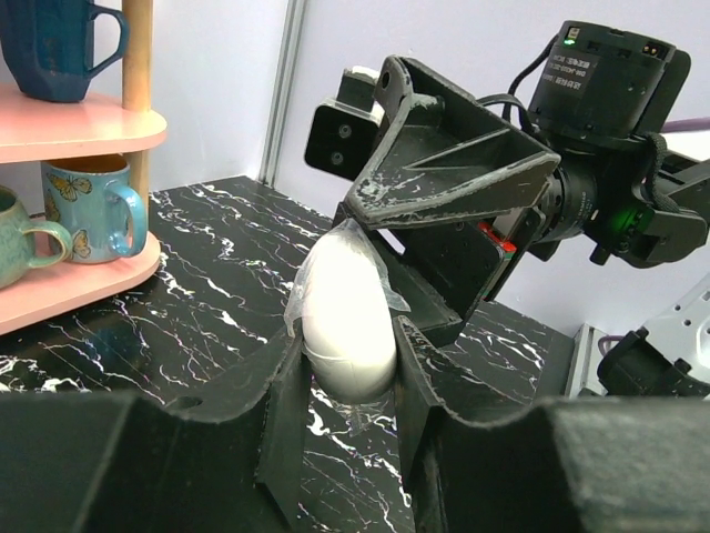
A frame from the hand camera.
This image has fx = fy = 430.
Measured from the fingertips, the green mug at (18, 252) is 42.7 centimetres away.
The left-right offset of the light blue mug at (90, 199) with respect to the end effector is 28.6 centimetres to the left.
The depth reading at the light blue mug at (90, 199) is 46.0 centimetres.
